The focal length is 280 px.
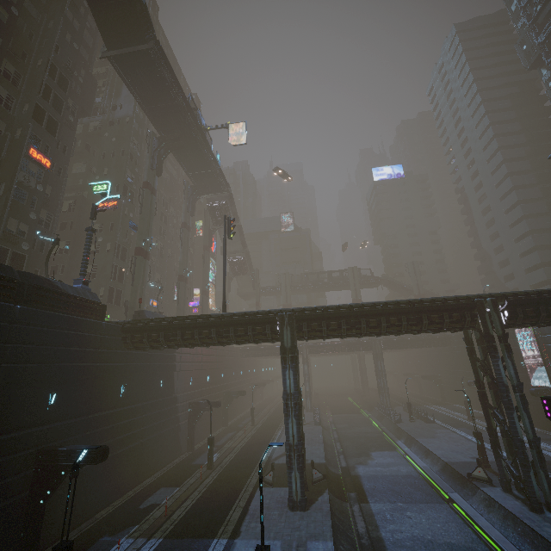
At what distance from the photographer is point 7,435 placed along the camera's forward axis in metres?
12.9

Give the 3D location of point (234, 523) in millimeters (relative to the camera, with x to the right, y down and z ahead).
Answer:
(-2320, 14094, 15633)

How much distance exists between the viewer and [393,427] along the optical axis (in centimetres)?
3762

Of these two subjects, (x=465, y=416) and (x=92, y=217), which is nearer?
(x=92, y=217)

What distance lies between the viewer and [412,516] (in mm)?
17484

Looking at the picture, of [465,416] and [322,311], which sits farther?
[465,416]

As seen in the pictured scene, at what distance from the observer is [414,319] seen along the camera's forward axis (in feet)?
60.9

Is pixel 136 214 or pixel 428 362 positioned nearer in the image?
pixel 136 214

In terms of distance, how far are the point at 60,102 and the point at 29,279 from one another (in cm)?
2534

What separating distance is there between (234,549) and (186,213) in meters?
41.7

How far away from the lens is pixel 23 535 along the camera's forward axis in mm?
12969

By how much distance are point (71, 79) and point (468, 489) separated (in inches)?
2091

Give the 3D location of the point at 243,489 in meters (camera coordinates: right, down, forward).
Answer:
(-2.34, 15.48, 19.94)

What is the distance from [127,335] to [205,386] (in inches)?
741

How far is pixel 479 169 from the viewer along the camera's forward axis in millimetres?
59812

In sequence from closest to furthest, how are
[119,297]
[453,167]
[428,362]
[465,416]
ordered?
[119,297] → [465,416] → [428,362] → [453,167]

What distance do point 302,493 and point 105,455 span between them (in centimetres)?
1146

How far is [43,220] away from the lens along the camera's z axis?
2795cm

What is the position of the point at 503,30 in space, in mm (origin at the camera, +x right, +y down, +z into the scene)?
(51118, -54983, 61844)

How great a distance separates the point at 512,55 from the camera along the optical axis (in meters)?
59.5

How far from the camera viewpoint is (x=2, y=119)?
24719 millimetres

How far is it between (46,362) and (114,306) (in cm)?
2078

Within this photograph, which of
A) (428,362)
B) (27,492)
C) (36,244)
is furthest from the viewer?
(428,362)
